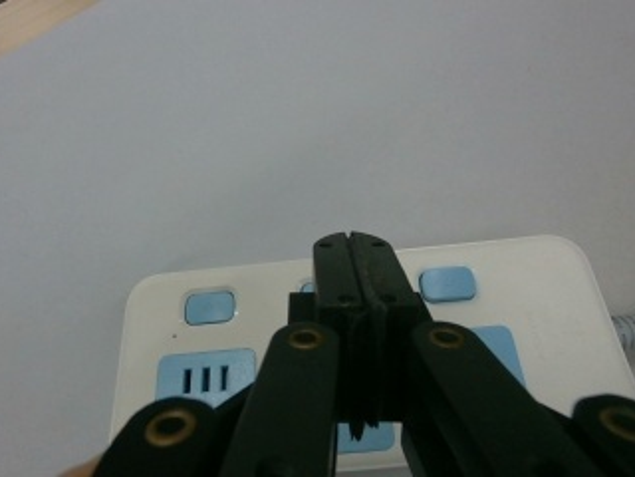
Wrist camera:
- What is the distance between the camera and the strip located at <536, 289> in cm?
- 15.1 centimetres
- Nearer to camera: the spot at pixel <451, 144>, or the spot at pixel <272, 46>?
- The spot at pixel <451, 144>
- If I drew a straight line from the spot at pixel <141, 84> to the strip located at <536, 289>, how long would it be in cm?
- 23.5 centimetres
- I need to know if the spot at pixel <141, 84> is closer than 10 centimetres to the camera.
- No
